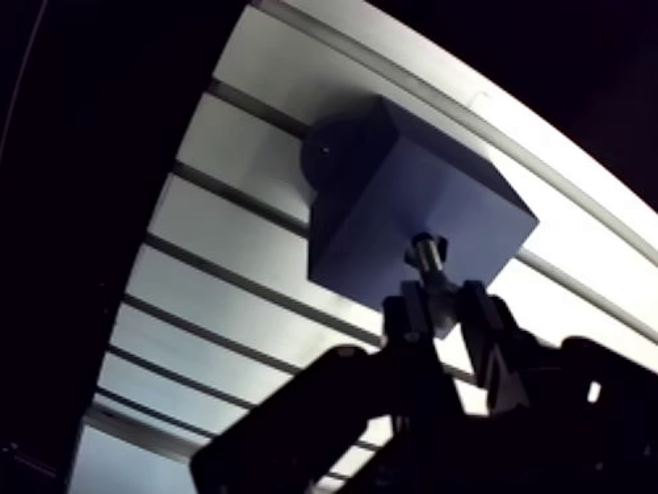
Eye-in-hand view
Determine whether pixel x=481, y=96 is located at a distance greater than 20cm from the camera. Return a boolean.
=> True
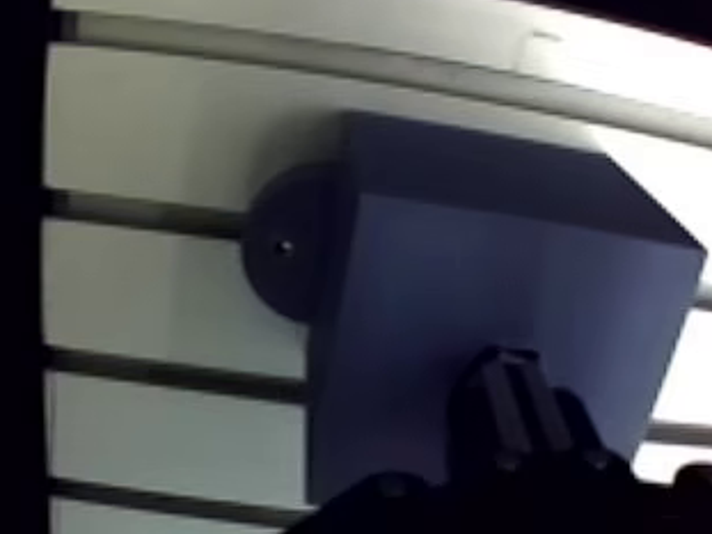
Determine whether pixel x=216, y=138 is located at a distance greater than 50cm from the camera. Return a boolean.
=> False
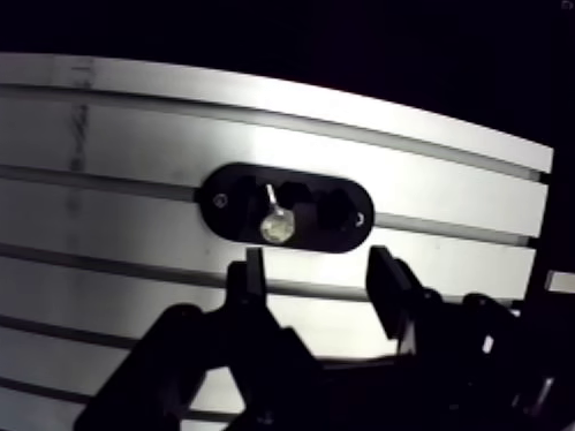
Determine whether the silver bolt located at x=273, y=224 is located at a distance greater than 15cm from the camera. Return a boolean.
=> True
